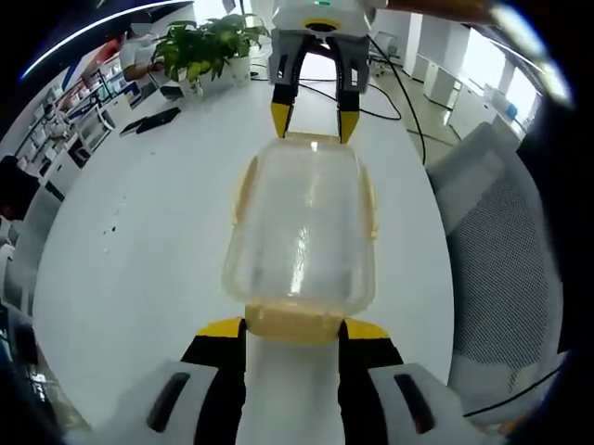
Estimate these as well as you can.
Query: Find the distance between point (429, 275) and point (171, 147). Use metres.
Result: 0.554 metres
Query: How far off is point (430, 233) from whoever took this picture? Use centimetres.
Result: 24.1 centimetres
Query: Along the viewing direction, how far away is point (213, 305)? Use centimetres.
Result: 20.5 centimetres
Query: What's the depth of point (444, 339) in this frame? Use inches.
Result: 6.6 inches
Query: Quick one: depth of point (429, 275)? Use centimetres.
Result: 21.1 centimetres
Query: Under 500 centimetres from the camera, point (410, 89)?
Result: yes
